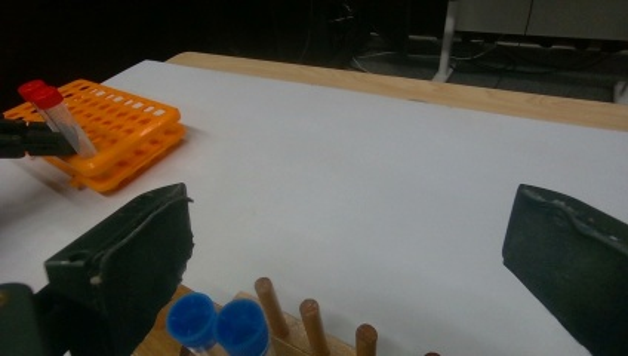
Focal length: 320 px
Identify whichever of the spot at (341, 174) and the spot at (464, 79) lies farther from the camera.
The spot at (464, 79)

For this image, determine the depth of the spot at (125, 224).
64 millimeters

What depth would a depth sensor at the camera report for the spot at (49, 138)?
309 millimeters

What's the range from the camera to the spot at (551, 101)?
414 millimeters

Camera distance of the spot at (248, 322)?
103 millimeters

